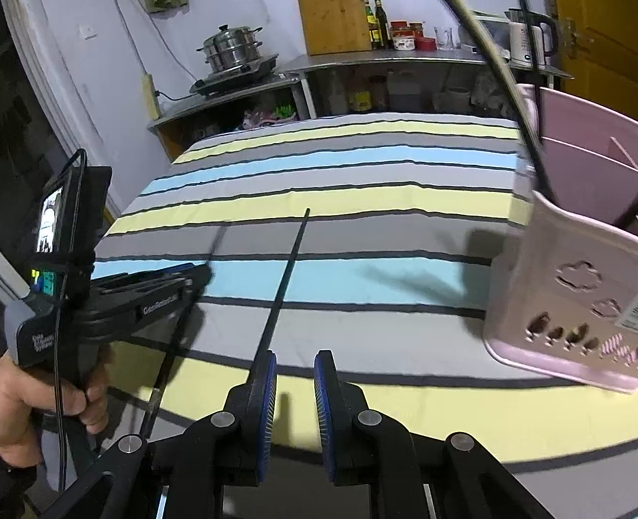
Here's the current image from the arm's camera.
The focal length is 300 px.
dist the spot at pixel [157, 85] to the spot at pixel [443, 195] (metres)?
1.501 m

Which of the spot at pixel [320, 202] and the spot at pixel [272, 258] is the camera farther from?
The spot at pixel [320, 202]

is the spot at pixel [112, 197] nearer to camera compared to the spot at pixel [51, 287]
(Y/N)
N

